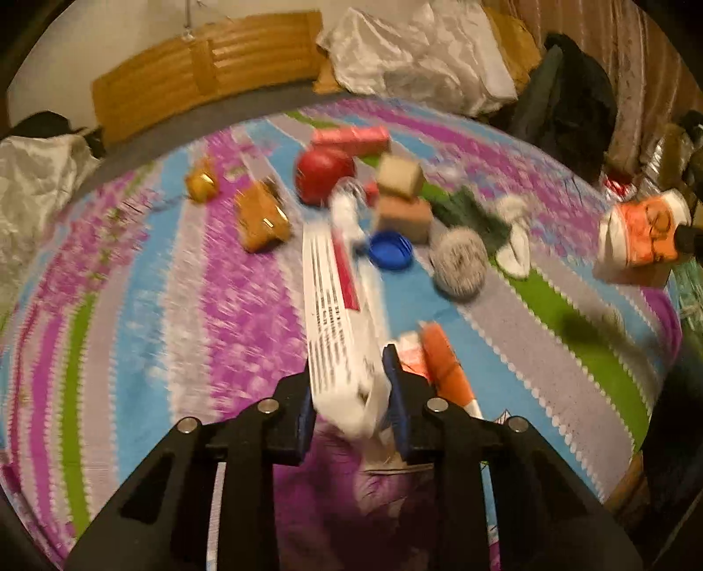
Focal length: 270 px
Q1. If a lamp at the camera lit two equally pale objects, which would get more light, the white wet-wipe packet near (338, 308) or the red apple?
A1. the white wet-wipe packet

Q2. Which is nearer to bumping into the top border of the picture: the red apple or the white wet-wipe packet near (338, 308)?
A2. the red apple

Q3. Scanning the photo bottom row first and moving up, which gets encountered earlier, the white wet-wipe packet near (338, 308) or the red apple?
A3. the white wet-wipe packet

